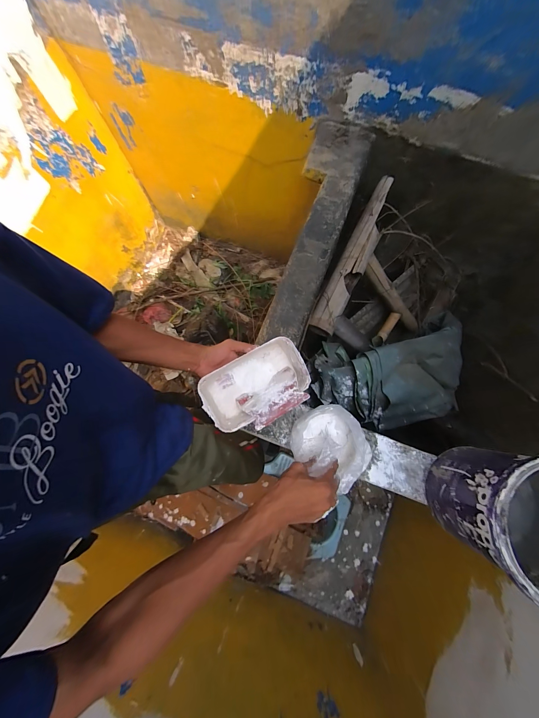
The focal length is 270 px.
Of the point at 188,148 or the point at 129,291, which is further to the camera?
the point at 129,291

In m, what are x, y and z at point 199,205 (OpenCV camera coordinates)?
(-0.343, -0.746, 1.304)

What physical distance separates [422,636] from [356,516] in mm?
398

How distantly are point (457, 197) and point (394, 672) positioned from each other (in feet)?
4.914

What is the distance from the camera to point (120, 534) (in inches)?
40.98

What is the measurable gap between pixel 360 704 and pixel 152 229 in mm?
2077

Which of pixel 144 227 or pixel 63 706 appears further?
pixel 144 227

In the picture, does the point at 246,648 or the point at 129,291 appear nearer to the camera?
the point at 246,648

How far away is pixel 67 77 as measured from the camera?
86.1 centimetres

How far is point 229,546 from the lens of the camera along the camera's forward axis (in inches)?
13.78

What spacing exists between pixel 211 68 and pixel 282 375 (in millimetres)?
858

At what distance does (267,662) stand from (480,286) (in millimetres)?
1529

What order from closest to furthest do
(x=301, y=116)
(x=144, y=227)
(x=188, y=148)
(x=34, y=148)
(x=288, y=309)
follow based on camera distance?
(x=288, y=309) < (x=301, y=116) < (x=34, y=148) < (x=188, y=148) < (x=144, y=227)

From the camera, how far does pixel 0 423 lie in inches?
8.27

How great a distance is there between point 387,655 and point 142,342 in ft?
4.293

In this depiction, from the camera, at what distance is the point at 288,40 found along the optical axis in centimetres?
61.4

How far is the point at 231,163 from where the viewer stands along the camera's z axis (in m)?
1.008

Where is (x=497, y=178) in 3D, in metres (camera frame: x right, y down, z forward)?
(0.605, -0.479, 0.710)

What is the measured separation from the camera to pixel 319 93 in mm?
687

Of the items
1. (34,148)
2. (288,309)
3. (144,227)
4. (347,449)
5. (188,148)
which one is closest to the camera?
(347,449)

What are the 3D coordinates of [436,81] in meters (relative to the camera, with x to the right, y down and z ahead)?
(0.366, -0.609, 0.586)

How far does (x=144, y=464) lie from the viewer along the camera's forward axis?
470 mm

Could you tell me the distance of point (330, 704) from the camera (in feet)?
2.394
